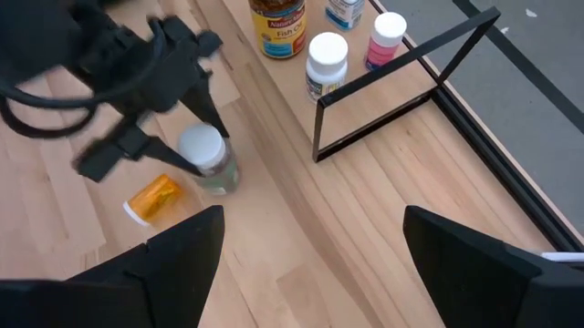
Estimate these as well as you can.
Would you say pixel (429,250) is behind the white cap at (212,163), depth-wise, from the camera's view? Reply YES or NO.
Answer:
NO
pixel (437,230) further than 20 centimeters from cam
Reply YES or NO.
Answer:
NO
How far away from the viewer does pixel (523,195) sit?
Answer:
39.6 centimeters
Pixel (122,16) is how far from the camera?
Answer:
53.5 centimeters
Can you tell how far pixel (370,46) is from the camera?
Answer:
38.3 centimeters
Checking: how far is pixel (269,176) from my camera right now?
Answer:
43.8 centimeters
